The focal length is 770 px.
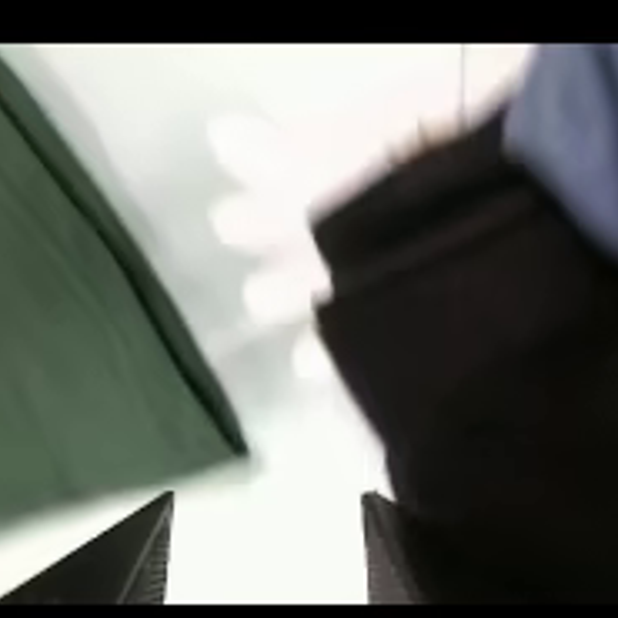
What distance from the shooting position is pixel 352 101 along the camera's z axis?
180 mm

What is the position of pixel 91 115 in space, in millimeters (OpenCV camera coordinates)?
(-56, -50, 200)

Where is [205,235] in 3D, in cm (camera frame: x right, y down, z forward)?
(-2.8, -2.0, 20.4)

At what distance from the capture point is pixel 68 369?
23.9cm

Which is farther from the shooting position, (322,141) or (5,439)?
(5,439)

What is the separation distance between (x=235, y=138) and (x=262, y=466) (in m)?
0.099

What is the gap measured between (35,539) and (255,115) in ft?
0.619

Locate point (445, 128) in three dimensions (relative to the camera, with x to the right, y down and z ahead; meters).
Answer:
(0.030, -0.040, 0.177)

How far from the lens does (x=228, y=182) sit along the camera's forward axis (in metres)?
0.196

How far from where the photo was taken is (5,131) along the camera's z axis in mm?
209

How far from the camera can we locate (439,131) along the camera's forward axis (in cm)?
17.7

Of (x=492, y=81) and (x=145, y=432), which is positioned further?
(x=145, y=432)

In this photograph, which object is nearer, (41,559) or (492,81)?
(492,81)

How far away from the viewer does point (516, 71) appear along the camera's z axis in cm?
16.8

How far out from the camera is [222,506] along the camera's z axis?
245 mm

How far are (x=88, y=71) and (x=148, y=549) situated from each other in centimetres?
12.0

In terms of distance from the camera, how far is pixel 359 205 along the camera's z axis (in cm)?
17.9

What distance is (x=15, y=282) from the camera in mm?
230

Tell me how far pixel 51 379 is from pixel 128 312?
43 millimetres

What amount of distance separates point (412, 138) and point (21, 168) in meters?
0.108
